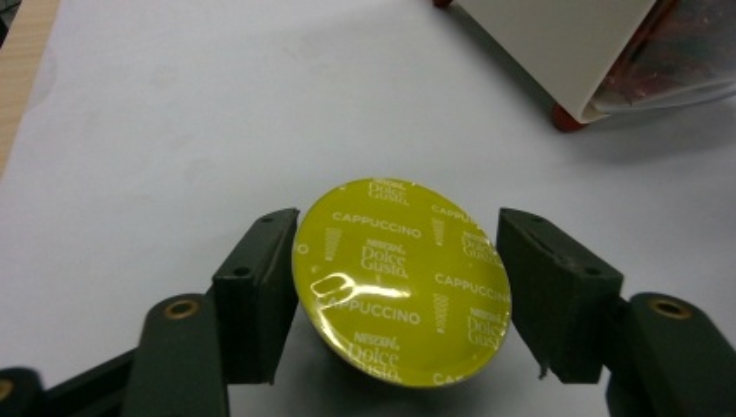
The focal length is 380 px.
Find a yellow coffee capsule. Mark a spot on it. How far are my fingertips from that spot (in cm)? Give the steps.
Where the fingertips would meet: pixel (402, 230), depth ~ 11.2 cm
Yellow coffee capsule: pixel (401, 282), depth ~ 8.0 cm
Ahead = object depth - fingertip depth = 8.0 - 11.2 = -3.2 cm
Right of the fingertips ~ -0.3 cm
Down from the fingertips ~ 0.9 cm
Straight-line distance = sqrt(ahead**2 + right**2 + down**2) = sqrt((-3.2)**2 + (-0.3)**2 + 0.9**2) = 3.3 cm
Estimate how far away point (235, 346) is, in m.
0.069
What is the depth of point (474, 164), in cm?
15.8
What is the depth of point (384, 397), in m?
0.103
